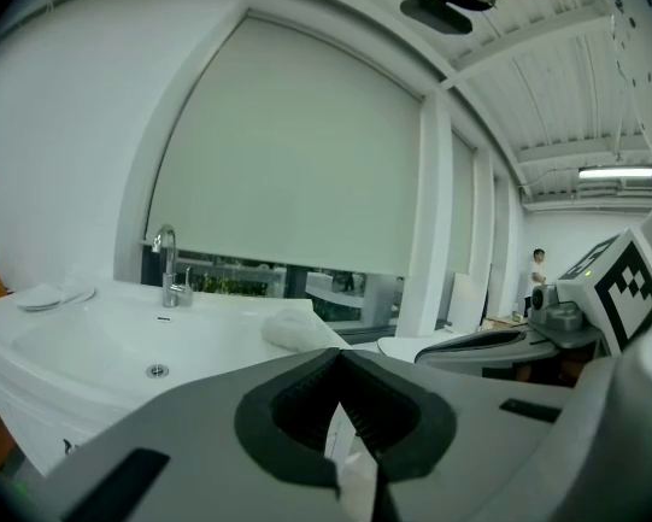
> am i right that the spot at pixel (244, 154) is further from camera than the spot at pixel (497, 326)
No
> Kindly provide the distance between the spot at pixel (497, 326) and the spot at pixel (244, 154). [centimeters] No need to be exact.
227
> For this photo, is the spot at pixel (247, 287) or the spot at pixel (362, 226) closer to the camera?
spot at pixel (362, 226)
> How far is the spot at pixel (247, 287) to the spot at pixel (423, 321)? [centimeters] No need to be exact.
135
> Out of the spot at pixel (423, 321) and the spot at pixel (313, 223), which is closer in?
spot at pixel (313, 223)
> the camera and the spot at pixel (409, 100) less than 50 cm apart?
No
